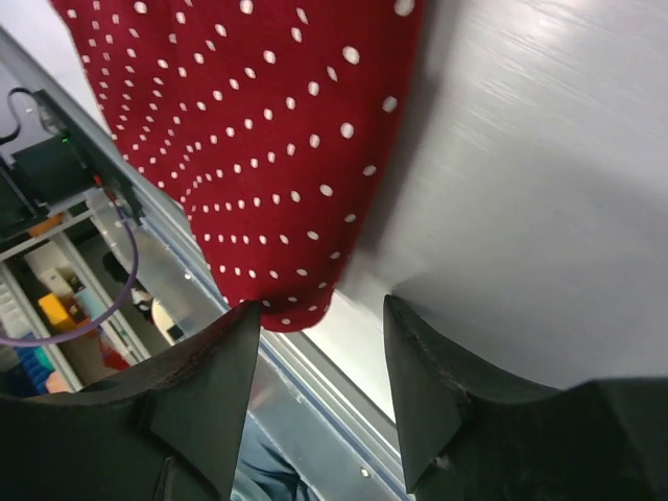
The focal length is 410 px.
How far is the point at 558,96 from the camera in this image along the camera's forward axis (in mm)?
63

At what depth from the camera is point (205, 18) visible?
0.340 ft

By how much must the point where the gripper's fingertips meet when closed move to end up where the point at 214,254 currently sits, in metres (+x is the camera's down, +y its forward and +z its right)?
(-0.019, 0.021, -0.045)

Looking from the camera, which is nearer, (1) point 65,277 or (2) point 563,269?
(2) point 563,269

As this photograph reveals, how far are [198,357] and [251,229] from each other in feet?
0.19

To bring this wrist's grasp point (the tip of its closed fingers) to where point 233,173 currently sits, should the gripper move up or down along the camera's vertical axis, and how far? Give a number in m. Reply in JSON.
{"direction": "up", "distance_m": 0.045}

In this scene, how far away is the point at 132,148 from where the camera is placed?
0.20 m

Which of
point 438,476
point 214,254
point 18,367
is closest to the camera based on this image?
point 438,476

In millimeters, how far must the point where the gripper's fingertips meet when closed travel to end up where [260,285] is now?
24

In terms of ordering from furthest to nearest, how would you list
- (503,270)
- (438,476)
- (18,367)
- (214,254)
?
(18,367) > (214,254) > (503,270) > (438,476)

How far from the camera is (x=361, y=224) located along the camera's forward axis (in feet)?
0.39

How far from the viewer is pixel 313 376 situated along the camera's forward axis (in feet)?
0.88

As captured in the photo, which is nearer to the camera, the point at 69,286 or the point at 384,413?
the point at 384,413

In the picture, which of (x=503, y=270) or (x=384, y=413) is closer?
(x=503, y=270)

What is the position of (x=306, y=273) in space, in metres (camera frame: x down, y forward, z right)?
(0.007, 0.135, -0.010)

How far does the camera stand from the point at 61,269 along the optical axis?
76.01 inches

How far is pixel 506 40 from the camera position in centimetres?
6.4

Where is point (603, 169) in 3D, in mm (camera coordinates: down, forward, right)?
(-13, 65, 42)

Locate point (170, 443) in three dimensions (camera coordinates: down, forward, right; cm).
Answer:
(3.1, 6.7, -2.7)

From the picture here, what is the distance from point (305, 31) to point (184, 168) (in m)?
0.10

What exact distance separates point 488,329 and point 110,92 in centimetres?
18.0

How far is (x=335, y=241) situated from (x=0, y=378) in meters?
2.20

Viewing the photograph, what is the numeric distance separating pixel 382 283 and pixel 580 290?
0.06m

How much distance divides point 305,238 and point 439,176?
47 millimetres

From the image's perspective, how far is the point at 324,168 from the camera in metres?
0.10

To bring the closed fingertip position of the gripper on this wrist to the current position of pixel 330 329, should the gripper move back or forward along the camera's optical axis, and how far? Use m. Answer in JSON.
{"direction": "forward", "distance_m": 0.046}

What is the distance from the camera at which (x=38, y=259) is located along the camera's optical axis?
1924 mm
